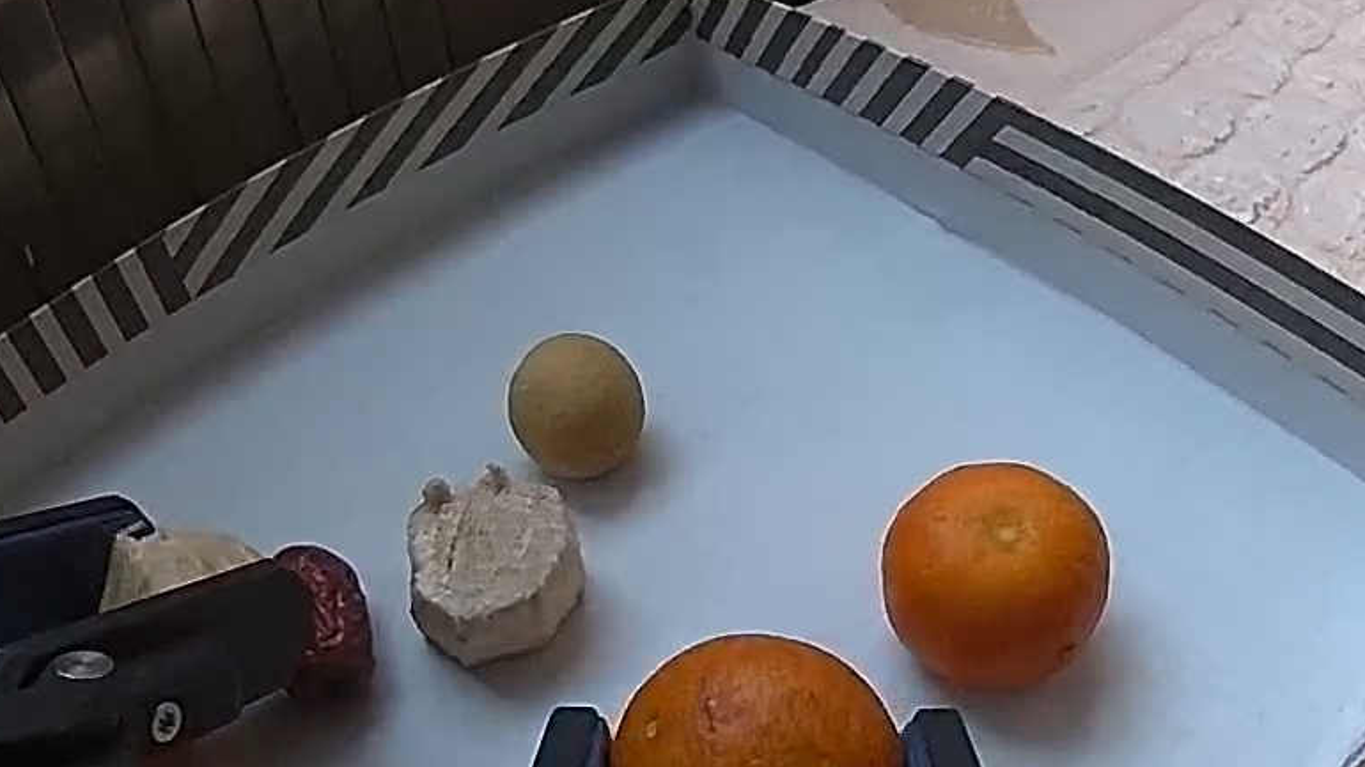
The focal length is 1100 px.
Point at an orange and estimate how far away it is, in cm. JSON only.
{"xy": [997, 565], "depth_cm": 14.8}
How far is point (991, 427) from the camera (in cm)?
20.0
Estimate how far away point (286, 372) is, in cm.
22.2
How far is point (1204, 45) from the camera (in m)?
0.303
